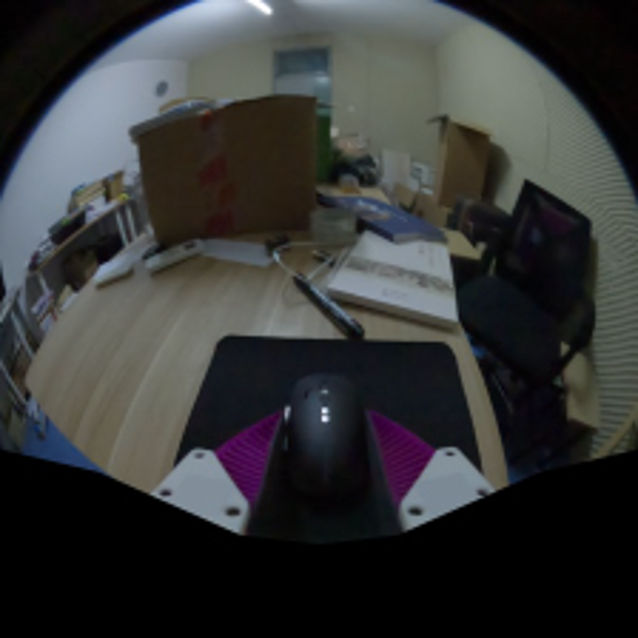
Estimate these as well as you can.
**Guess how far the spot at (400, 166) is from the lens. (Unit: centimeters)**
268.3 centimeters

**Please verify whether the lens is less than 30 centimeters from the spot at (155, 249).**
no

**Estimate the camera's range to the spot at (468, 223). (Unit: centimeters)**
133.8 centimeters

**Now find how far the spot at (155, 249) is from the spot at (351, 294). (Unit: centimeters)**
47.1 centimeters

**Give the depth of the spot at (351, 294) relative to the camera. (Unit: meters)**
0.311 meters

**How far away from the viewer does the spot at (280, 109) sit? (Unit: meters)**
0.340 meters

